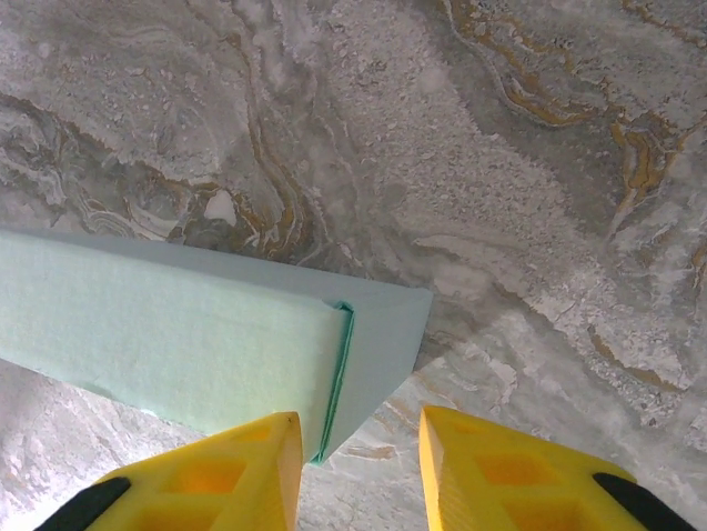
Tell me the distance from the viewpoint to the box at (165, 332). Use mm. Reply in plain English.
The range from the camera to the box at (165, 332) is 116 mm.
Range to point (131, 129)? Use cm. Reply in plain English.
Relative to the camera, point (131, 129) sits at a depth of 26.0 cm.
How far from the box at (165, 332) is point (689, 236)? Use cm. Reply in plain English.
The Euclidean distance from point (689, 236) to the box at (165, 332) measures 18.7 cm.
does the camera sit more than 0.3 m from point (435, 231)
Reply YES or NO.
NO
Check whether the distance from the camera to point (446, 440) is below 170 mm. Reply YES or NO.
YES
